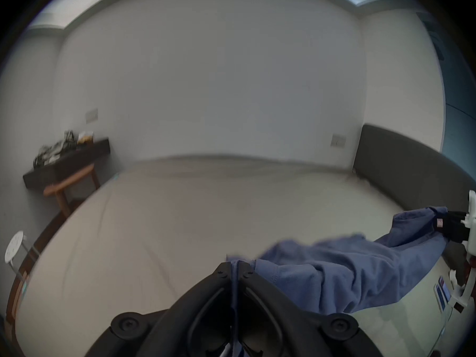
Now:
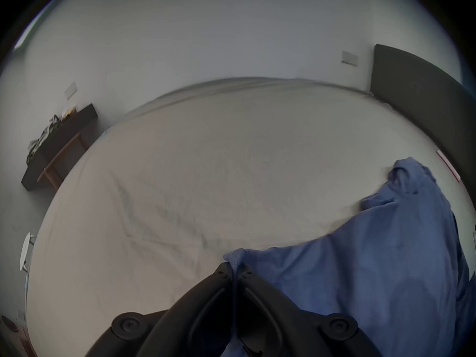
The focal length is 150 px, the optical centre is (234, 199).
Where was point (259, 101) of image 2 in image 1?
[257, 202]
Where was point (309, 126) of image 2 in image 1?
[289, 236]
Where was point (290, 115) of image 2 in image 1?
[277, 224]
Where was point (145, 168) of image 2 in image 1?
[173, 253]
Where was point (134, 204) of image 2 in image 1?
[170, 282]
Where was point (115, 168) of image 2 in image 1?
[142, 240]
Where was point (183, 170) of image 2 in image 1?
[204, 265]
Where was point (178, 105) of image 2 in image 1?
[191, 183]
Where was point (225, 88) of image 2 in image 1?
[230, 172]
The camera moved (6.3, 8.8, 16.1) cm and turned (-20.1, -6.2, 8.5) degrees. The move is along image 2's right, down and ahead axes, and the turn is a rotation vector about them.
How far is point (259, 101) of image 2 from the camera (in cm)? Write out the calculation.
Same point in image 1: (257, 202)
Lens distortion: too large to triangulate
Depth by eye ≈ 39.0 cm
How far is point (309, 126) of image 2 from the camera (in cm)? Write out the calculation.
Same point in image 1: (289, 236)
Lens distortion: too large to triangulate
Depth by eye ≈ 26.9 cm
